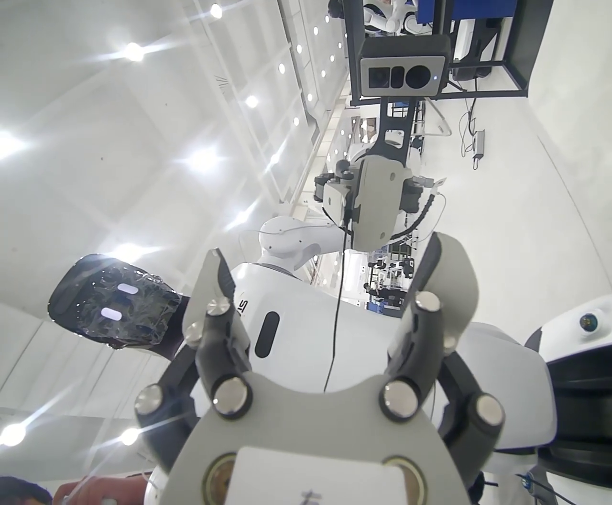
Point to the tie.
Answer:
[336,305]

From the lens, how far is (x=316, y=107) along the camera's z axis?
6.27m

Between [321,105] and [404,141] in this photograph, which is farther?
[321,105]

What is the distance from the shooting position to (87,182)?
2743mm

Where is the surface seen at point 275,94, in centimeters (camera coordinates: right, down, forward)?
(-77.6, -337.6, 512.0)

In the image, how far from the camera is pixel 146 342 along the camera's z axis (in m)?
0.43

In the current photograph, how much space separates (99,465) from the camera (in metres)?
3.07

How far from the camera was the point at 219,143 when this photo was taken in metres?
4.20

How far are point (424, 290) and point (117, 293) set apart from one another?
0.55 meters

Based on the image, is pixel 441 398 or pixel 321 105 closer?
pixel 441 398

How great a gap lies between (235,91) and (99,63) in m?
2.22

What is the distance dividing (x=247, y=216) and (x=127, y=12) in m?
3.65

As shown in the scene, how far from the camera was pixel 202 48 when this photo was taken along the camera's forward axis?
141.91 inches

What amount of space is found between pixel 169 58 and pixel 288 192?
3.58 m

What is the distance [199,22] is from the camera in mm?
3451

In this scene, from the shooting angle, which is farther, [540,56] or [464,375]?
[540,56]

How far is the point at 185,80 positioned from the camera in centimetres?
347.3

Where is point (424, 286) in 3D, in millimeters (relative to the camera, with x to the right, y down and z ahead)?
(43, 17, 85)
